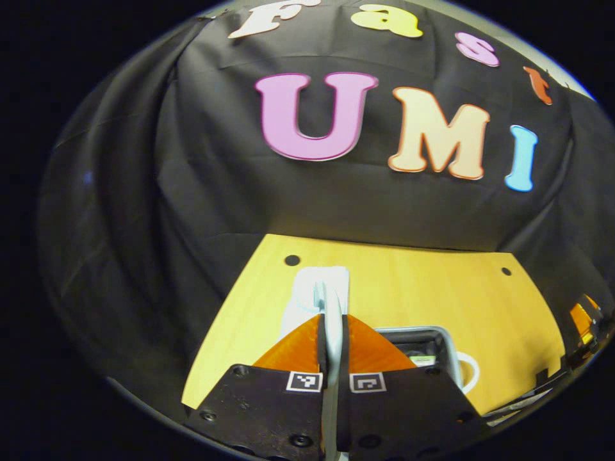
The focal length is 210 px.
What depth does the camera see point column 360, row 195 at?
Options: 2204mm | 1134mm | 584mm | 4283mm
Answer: 584mm
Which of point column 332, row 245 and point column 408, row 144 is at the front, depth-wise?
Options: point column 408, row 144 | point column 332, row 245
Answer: point column 408, row 144
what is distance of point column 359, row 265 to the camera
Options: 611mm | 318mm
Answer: 611mm
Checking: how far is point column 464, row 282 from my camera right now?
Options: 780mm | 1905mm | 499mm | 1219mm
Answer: 499mm
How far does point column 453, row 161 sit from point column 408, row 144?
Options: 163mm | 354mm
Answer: 163mm
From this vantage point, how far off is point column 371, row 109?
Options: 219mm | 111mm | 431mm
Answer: 431mm
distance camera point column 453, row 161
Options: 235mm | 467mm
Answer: 467mm
